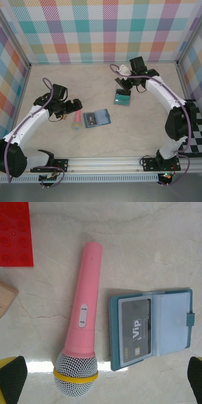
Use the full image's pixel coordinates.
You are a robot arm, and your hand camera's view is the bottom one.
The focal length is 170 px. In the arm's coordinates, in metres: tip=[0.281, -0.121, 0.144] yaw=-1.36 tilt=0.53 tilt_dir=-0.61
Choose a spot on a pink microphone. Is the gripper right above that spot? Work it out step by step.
Pink microphone: pixel (84, 328)
Going straight down, the gripper lands at: (70, 327)
Offset right in the image ≈ 0.013 m
Offset up in the image ≈ -0.002 m
Image right, in the arm's axes = (cos(yaw), sin(yaw)) = (cos(-1.36), sin(-1.36)) = (0.209, -0.978)
Image up, in the arm's axes = (-sin(yaw), cos(yaw)) = (0.978, 0.209)
Move = offset right × image right + offset up × image up = 0.013 × (0.209, -0.978) + (-0.002) × (0.978, 0.209) = (0.001, -0.013) m
New position = tip + move = (0.281, -0.121) + (0.001, -0.013) = (0.282, -0.134) m
Distance to move = √(0.001² + (-0.013)²) = 0.013 m
Lined up (within 0.02 m)? 0.013 < 0.02, so yes
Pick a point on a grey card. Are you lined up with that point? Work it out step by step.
Grey card: pixel (135, 330)
Going straight down, the gripper lands at: (70, 327)
Offset right in the image ≈ 0.093 m
Offset up in the image ≈ -0.017 m
Image right, in the arm's axes = (cos(yaw), sin(yaw)) = (cos(-1.36), sin(-1.36)) = (0.209, -0.978)
Image up, in the arm's axes = (-sin(yaw), cos(yaw)) = (0.978, 0.209)
Move = offset right × image right + offset up × image up = 0.093 × (0.209, -0.978) + (-0.017) × (0.978, 0.209) = (0.003, -0.095) m
New position = tip + move = (0.281, -0.121) + (0.003, -0.095) = (0.284, -0.216) m
Distance to move = √(0.003² + (-0.095)²) = 0.095 m
Lined up (within 0.02 m)? 0.095 ≥ 0.02, so no
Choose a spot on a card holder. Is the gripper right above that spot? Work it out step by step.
Card holder: pixel (171, 324)
Going straight down, the gripper lands at: (70, 327)
Offset right in the image ≈ 0.158 m
Offset up in the image ≈ -0.014 m
Image right, in the arm's axes = (cos(yaw), sin(yaw)) = (cos(-1.36), sin(-1.36)) = (0.209, -0.978)
Image up, in the arm's axes = (-sin(yaw), cos(yaw)) = (0.978, 0.209)
Move = offset right × image right + offset up × image up = 0.158 × (0.209, -0.978) + (-0.014) × (0.978, 0.209) = (0.019, -0.157) m
New position = tip + move = (0.281, -0.121) + (0.019, -0.157) = (0.300, -0.278) m
Distance to move = √(0.019² + (-0.157)²) = 0.158 m
Lined up (within 0.02 m)? 0.158 ≥ 0.02, so no
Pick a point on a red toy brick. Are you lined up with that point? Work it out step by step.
Red toy brick: pixel (12, 233)
Going straight down, the gripper lands at: (70, 327)
Offset right in the image ≈ -0.053 m
Offset up in the image ≈ 0.096 m
Image right, in the arm's axes = (cos(yaw), sin(yaw)) = (cos(-1.36), sin(-1.36)) = (0.209, -0.978)
Image up, in the arm's axes = (-sin(yaw), cos(yaw)) = (0.978, 0.209)
Move = offset right × image right + offset up × image up = -0.053 × (0.209, -0.978) + 0.096 × (0.978, 0.209) = (0.083, 0.072) m
New position = tip + move = (0.281, -0.121) + (0.083, 0.072) = (0.364, -0.049) m
Distance to move = √(0.083² + 0.072²) = 0.110 m
Lined up (within 0.02 m)? 0.110 ≥ 0.02, so no
